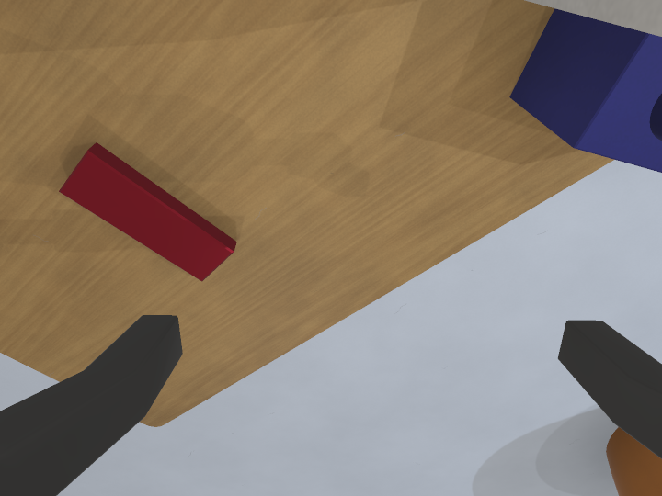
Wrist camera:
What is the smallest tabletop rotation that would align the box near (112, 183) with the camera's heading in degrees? 43
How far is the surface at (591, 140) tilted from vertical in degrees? 90
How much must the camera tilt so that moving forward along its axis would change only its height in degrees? 36
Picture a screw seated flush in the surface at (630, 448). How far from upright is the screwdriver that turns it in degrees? 79
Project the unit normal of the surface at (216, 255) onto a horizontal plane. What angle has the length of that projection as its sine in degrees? 0
